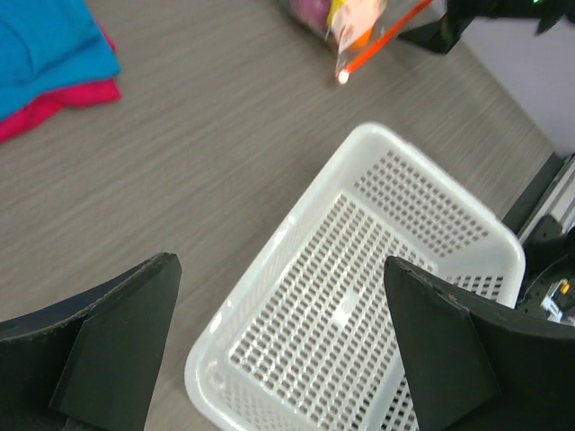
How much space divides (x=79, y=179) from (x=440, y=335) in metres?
0.411

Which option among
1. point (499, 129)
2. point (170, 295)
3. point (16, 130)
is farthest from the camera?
point (499, 129)

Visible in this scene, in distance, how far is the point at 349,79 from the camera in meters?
0.564

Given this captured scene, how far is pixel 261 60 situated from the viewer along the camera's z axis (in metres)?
0.522

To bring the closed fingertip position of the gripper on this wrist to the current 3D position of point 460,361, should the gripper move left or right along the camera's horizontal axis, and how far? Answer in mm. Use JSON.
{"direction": "right", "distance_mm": 45}

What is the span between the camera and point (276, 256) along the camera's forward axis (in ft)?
1.149

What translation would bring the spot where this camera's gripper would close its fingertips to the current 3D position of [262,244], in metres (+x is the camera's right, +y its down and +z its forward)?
(-0.028, 0.015, 0.285)

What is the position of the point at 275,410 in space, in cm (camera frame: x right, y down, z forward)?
(-1.3, 19.9, 36.0)

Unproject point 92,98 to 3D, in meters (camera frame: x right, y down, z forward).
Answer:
(-0.228, -0.139, 0.408)

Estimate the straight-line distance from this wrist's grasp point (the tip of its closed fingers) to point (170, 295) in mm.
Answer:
46

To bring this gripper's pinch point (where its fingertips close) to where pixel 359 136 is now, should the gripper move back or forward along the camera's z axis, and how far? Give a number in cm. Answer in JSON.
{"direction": "forward", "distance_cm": 24.6}

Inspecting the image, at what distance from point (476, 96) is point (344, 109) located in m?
0.293

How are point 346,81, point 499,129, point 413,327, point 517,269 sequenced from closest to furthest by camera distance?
point 413,327, point 517,269, point 346,81, point 499,129

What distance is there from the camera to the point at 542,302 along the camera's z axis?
53.6 cm

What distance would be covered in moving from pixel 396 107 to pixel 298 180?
0.232 metres

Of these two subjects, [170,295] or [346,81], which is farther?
[346,81]

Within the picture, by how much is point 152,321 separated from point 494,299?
1.336 feet

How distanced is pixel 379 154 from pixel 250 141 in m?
0.170

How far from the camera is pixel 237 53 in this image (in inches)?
20.20

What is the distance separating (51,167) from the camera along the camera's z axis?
0.386m

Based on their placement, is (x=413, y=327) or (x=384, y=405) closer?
(x=413, y=327)

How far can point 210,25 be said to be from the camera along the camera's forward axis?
0.513 m

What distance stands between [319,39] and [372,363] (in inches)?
19.34

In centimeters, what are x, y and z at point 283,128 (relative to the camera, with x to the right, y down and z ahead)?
(-0.7, -12.5, 49.7)

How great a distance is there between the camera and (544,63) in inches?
25.37

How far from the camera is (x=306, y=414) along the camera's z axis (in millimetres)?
383
